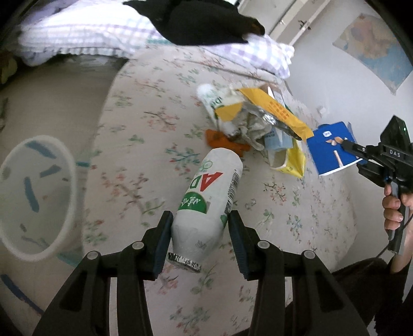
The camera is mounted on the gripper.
**Question:** What distance is pixel (288, 285) from the camera at?
**Answer:** Along the camera's viewing axis, pixel (288, 285) is 0.15 m out.

**Question:** What distance is the white bottle at (209, 207) from the camera at?
**Answer:** Along the camera's viewing axis, the white bottle at (209, 207) is 0.10 m out.

**Question:** What distance is pixel (293, 124) from the camera at?
**Answer:** Along the camera's viewing axis, pixel (293, 124) is 0.18 m out.

**Question:** What distance is pixel (319, 218) from the camera at?
**Answer:** Along the camera's viewing axis, pixel (319, 218) is 0.27 m out.

**Question:** What distance is pixel (175, 153) from the camera at?
**Answer:** Along the camera's viewing axis, pixel (175, 153) is 0.20 m out.

**Question:** What distance is pixel (255, 240) from the camera at?
**Answer:** Along the camera's viewing axis, pixel (255, 240) is 0.08 m out.

**Question:** Depth estimate for pixel (334, 147), please.
**Answer:** In camera coordinates, pixel (334, 147) has a depth of 0.17 m.

**Question:** What depth would a depth sensor at the camera report for pixel (249, 117)?
**Answer:** Looking through the camera, pixel (249, 117) is about 0.20 m away.

